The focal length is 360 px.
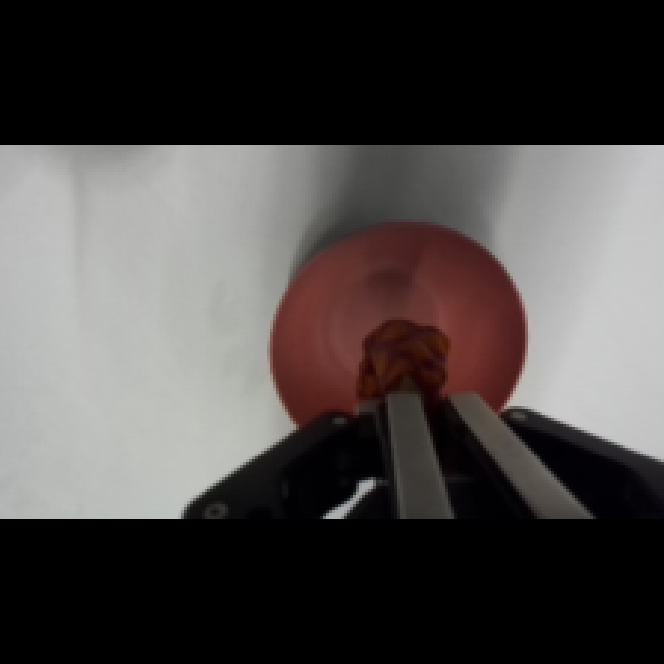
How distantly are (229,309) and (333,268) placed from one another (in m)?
0.095

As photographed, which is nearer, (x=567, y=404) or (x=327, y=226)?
(x=327, y=226)

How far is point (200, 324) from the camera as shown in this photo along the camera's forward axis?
0.969 feet

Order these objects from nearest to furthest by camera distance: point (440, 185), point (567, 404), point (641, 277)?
point (440, 185) < point (641, 277) < point (567, 404)

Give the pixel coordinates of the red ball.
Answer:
(404,357)

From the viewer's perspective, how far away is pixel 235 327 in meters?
0.297

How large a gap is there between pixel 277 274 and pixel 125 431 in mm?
199

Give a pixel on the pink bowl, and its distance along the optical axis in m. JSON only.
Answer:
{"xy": [333, 318], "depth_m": 0.291}

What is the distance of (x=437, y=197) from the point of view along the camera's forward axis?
0.273 m

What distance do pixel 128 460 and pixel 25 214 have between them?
22.0cm

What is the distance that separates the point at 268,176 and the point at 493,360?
0.709 ft

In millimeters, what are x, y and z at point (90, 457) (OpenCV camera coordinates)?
(-223, 112, 329)

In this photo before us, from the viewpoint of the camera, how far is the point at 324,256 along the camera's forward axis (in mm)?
225

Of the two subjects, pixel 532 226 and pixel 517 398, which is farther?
pixel 517 398

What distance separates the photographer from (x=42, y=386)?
12.07 inches

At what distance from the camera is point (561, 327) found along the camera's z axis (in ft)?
1.008

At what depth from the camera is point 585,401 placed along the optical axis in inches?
12.97

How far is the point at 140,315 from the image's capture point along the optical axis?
0.292 m

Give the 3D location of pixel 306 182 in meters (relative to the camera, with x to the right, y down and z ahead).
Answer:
(-0.020, -0.115, 0.267)
